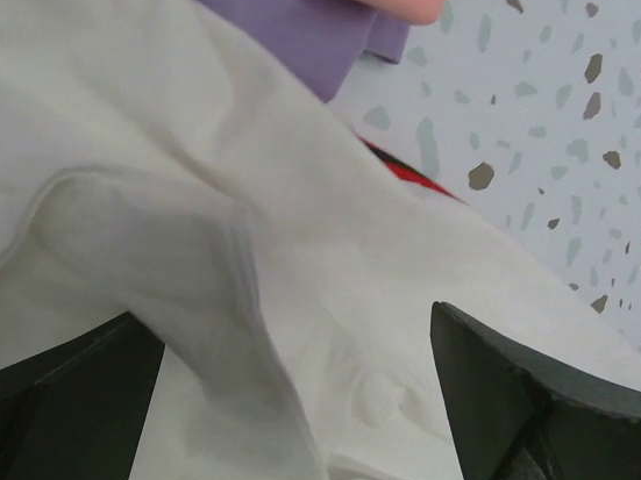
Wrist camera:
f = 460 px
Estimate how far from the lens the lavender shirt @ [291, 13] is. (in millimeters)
166 millimeters
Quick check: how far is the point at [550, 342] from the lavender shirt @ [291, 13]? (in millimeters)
248 millimeters
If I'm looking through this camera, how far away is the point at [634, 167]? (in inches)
12 inches
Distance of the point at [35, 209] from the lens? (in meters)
0.14 meters
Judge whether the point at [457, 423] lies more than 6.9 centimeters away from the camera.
yes
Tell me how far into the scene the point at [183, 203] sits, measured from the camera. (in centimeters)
14 centimeters
